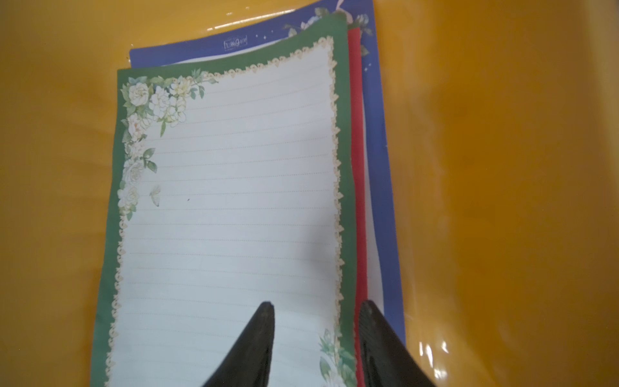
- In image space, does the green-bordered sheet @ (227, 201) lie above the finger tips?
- Yes.
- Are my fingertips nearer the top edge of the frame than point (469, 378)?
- Yes.
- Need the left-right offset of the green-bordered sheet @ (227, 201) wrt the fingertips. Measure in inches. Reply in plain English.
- The left-right offset of the green-bordered sheet @ (227, 201) with respect to the end effector is 2.1in to the left.
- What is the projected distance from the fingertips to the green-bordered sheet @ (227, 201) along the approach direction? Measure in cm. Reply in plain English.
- Along the gripper's pointing direction, the green-bordered sheet @ (227, 201) lies ahead of the fingertips by 5.5cm.
